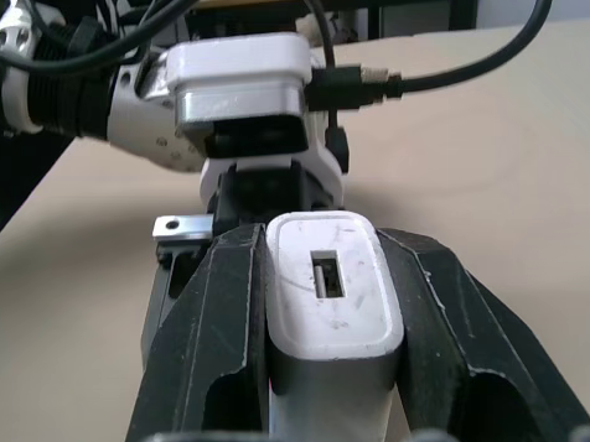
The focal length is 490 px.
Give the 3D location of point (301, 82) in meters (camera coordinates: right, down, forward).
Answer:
(0.002, -0.048, 0.167)

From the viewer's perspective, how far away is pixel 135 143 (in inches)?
10.53

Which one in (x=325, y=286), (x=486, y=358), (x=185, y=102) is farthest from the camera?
(x=185, y=102)

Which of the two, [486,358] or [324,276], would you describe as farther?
[324,276]

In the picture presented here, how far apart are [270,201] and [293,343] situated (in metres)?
0.116

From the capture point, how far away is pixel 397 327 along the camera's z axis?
3.15 inches

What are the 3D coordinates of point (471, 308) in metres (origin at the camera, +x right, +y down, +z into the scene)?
(0.024, 0.012, 0.068)

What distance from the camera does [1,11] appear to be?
248 millimetres

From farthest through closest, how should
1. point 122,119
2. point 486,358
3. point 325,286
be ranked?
1. point 122,119
2. point 325,286
3. point 486,358

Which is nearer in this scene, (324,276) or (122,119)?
(324,276)

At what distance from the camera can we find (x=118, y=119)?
258 mm

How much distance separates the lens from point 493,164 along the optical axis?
349 millimetres

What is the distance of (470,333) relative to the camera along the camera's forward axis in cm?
6.5

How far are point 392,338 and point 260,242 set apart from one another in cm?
2.8

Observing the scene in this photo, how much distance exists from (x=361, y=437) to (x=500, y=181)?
10.83 inches

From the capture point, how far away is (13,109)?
0.828 ft

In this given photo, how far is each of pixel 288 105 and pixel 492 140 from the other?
0.269 m

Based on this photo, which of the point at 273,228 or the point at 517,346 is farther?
the point at 273,228

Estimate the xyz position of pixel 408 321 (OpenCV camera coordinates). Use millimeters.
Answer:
(18, 16, 78)

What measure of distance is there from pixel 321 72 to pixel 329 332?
0.127 meters

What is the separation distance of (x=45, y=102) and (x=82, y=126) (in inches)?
0.88

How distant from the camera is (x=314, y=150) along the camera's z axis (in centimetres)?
20.6

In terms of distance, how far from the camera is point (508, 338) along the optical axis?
0.065m
